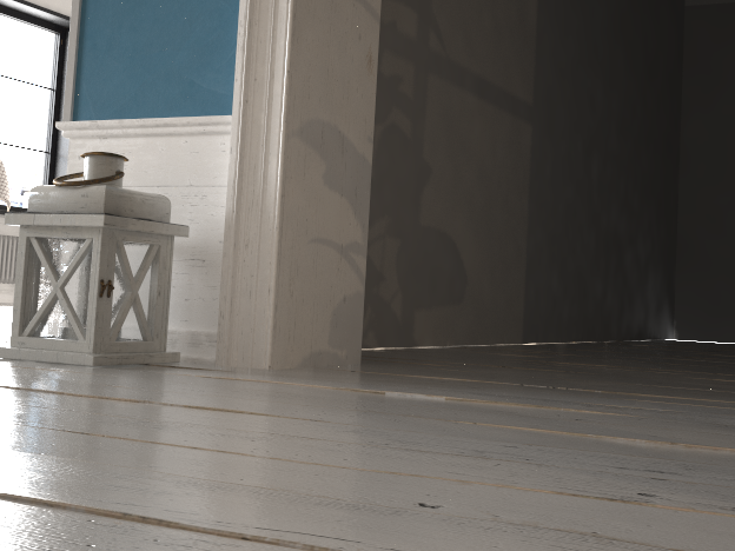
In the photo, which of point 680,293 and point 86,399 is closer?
point 86,399

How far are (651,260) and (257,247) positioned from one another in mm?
5299

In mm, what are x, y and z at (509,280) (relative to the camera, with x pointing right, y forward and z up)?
(669, 4880, -25)

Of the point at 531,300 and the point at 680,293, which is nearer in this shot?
the point at 531,300

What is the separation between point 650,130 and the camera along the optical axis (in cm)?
712

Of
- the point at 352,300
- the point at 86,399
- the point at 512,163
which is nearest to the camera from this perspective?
the point at 86,399

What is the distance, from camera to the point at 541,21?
5.15 metres

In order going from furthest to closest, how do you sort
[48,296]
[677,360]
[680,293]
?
1. [680,293]
2. [677,360]
3. [48,296]

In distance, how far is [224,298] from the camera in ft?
8.07

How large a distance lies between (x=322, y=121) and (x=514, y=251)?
2.49m

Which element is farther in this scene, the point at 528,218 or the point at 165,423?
the point at 528,218

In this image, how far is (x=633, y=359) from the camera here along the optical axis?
3883mm

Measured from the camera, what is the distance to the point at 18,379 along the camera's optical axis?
1.83 meters

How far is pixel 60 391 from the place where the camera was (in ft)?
5.53

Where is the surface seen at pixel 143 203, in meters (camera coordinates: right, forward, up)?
(-0.51, 2.41, 0.17)

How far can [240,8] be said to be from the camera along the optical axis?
2483mm

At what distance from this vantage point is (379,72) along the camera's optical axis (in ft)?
12.2

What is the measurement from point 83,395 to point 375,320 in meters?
2.16

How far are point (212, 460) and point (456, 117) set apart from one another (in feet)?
11.1

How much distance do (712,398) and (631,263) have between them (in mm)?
4760

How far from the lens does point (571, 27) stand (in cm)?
557

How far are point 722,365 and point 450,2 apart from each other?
180 centimetres

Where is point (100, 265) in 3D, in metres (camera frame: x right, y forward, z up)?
(-0.57, 2.29, 0.02)
